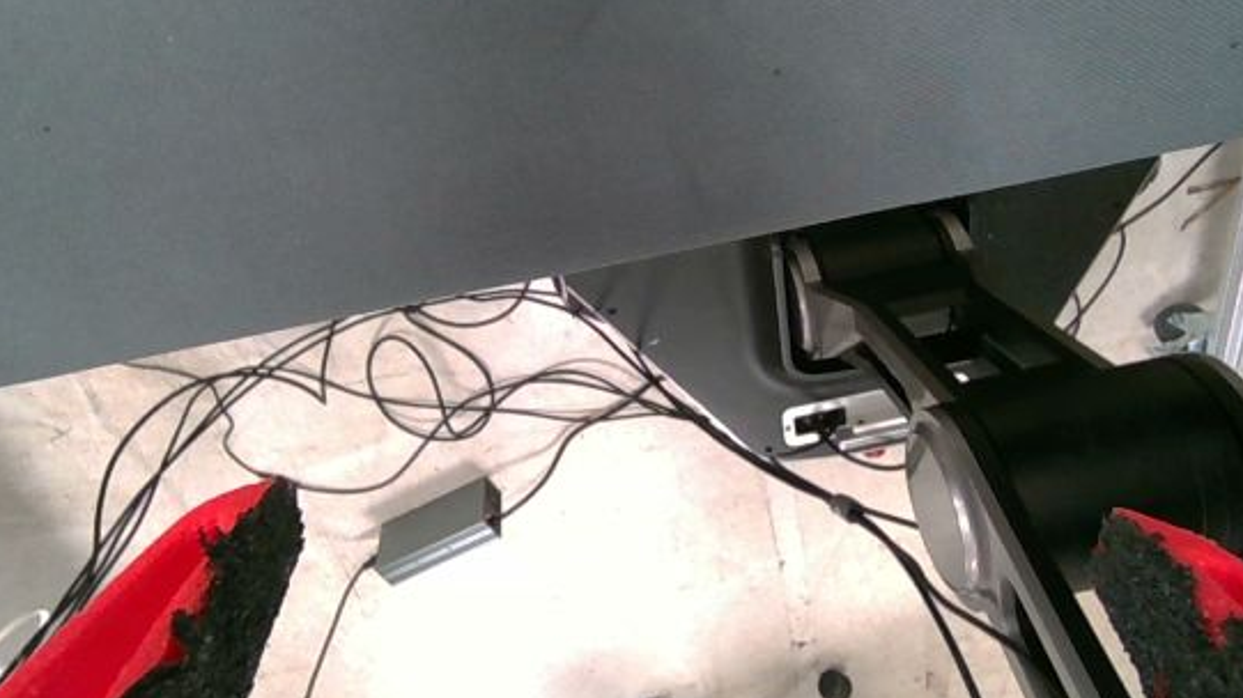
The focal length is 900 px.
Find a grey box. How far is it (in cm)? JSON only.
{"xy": [451, 524], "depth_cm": 142.2}
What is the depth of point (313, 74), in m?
0.19
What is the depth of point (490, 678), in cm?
171.0
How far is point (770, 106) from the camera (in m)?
0.21
